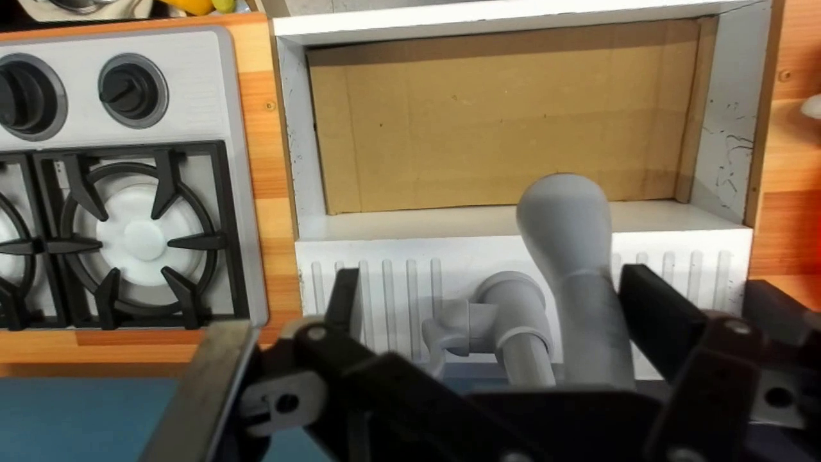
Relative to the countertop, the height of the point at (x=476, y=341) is 61 millimetres.
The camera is 342 millimetres above the countertop.
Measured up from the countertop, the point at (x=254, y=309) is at 16 millimetres.
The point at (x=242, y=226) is 17 millimetres above the countertop.
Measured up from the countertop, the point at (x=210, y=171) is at 19 millimetres.
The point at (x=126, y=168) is 29 millimetres above the countertop.
